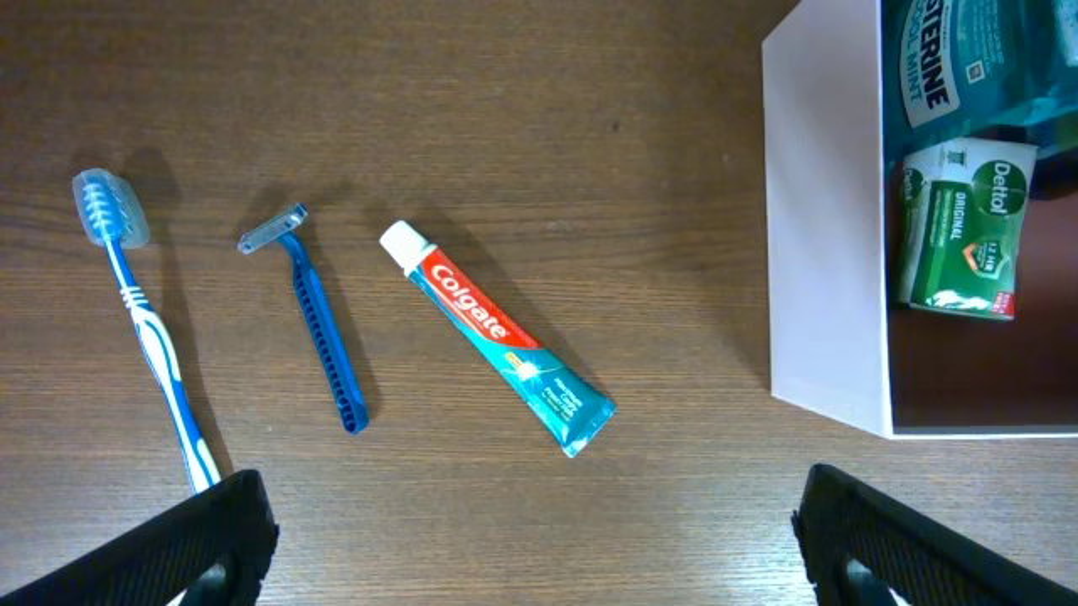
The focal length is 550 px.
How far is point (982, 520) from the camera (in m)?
0.293
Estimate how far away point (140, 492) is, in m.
0.276
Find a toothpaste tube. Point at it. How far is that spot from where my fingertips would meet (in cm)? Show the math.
Where the fingertips would meet: at (534, 497), depth ≈ 9.5 cm
Toothpaste tube: at (570, 406), depth ≈ 27.3 cm
Forward = object depth - fingertip depth = 27.3 - 9.5 = 17.8 cm
Right of the fingertips ≈ 1.6 cm
Down from the fingertips ≈ 1.7 cm
Total distance = √(forward² + right² + down²) = √(17.8² + 1.6² + 1.7²) = 18.0 cm
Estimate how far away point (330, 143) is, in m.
0.280
